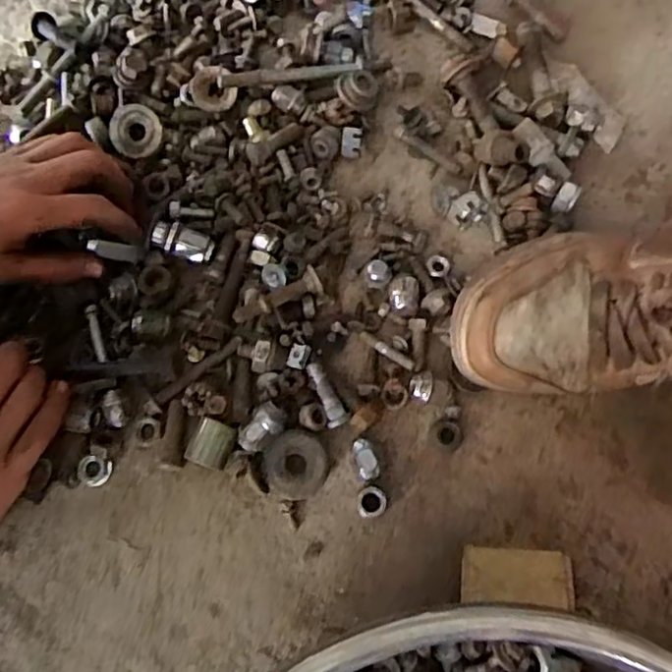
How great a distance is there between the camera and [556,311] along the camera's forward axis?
39.7cm

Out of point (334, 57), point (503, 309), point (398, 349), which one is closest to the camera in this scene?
point (503, 309)

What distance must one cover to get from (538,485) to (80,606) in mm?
308

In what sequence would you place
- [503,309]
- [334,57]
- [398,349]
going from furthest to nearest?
[334,57] → [398,349] → [503,309]

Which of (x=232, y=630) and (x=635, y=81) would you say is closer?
(x=232, y=630)

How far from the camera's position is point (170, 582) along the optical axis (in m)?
0.402

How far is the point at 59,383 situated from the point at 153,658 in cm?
18.0

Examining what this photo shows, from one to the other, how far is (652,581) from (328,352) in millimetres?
261

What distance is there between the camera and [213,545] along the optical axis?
0.409 metres

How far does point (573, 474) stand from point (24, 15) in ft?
1.852

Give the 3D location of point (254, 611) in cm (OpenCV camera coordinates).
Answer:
(-5.1, 17.3, 39.7)

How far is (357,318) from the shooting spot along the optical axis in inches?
17.87

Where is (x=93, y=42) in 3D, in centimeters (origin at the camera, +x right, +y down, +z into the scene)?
(-19.1, -23.1, 49.8)

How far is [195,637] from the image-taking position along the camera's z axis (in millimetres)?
389

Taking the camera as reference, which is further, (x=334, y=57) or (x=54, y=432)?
(x=334, y=57)

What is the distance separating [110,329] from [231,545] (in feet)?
0.558

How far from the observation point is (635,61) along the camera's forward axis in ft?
1.663

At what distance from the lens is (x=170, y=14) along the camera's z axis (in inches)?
20.07

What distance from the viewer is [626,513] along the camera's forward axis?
42.3 centimetres

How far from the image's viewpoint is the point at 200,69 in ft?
1.587

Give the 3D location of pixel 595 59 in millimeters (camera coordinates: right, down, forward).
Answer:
(210, -223, 509)

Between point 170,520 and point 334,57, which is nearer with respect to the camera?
point 170,520

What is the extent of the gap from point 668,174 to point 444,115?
0.578ft
